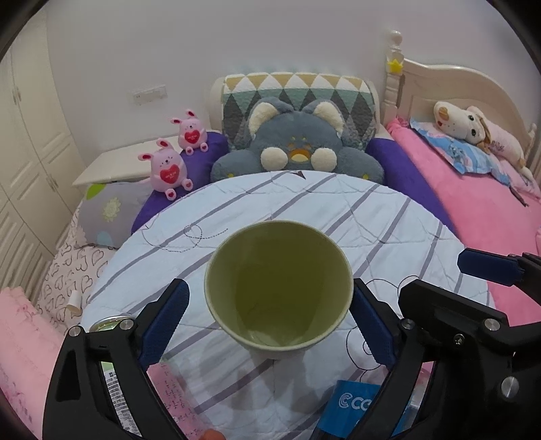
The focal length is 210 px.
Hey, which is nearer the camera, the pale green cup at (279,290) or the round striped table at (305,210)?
Measured from the camera, the closer of the pale green cup at (279,290) and the round striped table at (305,210) is the pale green cup.
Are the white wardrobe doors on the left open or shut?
The wardrobe doors are shut.
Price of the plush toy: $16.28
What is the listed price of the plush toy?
$16.28
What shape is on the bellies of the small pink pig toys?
A heart
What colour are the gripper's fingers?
Black
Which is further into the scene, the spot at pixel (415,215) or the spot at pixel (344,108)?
In this photo, of the spot at pixel (415,215) and the spot at pixel (344,108), the more distant one is the spot at pixel (344,108).
